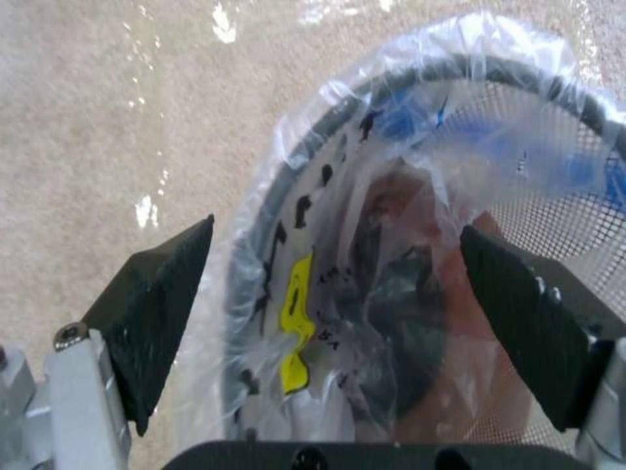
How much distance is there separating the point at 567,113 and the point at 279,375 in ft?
0.617

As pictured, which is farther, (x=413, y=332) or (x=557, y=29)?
(x=557, y=29)

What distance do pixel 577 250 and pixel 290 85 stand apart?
1.136 ft

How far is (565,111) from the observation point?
0.502 feet

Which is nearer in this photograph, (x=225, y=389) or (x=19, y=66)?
(x=225, y=389)

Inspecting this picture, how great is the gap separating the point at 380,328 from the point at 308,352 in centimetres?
13.7

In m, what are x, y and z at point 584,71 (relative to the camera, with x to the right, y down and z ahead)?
(0.383, -0.168, 0.444)

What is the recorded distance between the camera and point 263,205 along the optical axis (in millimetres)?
151

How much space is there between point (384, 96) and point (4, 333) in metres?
0.493

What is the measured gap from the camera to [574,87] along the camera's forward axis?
14.7 cm

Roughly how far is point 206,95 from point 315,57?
15.3cm

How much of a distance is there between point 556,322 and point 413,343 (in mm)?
274

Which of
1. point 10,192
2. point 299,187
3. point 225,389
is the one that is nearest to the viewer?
point 225,389

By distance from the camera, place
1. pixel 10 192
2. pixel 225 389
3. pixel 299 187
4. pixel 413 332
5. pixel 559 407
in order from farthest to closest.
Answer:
pixel 10 192
pixel 413 332
pixel 299 187
pixel 225 389
pixel 559 407

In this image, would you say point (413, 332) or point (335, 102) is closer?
point (335, 102)

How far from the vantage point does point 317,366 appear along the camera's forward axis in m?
0.227

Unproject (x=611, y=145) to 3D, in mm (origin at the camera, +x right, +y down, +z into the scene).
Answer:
(143, -30, 150)

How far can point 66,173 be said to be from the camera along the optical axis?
0.404 metres

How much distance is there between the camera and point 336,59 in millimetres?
439

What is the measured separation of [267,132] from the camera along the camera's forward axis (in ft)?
1.390

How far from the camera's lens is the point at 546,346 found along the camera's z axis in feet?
0.283

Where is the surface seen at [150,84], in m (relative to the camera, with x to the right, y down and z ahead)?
(-0.217, -0.146, 0.420)

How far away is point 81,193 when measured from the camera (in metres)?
0.402
